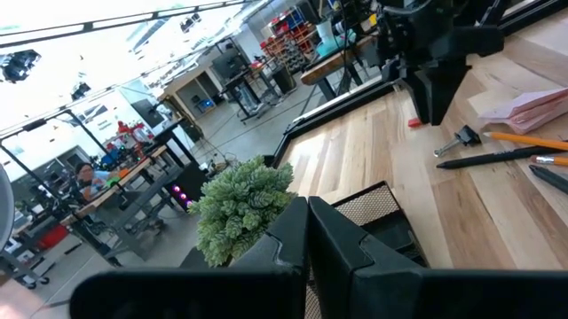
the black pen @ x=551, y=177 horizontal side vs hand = right
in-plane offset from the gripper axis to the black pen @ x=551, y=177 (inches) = 9.2 to the right, 1.9 down
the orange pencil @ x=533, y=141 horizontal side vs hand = right
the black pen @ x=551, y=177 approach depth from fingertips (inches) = 5.7
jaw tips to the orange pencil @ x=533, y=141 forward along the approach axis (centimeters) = 19.8
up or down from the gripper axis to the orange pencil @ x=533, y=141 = down
